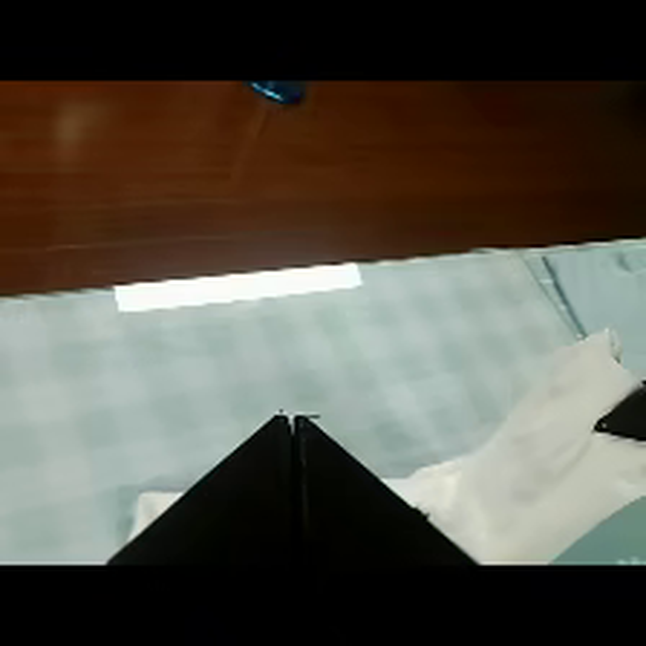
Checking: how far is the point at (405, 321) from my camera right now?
86.5 cm.
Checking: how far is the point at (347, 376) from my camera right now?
78.2 cm.
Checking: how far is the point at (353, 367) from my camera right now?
79.1 cm.
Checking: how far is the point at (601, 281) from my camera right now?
108.0 cm.
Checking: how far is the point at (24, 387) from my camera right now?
62.3 cm.
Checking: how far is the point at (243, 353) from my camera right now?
74.0 cm.
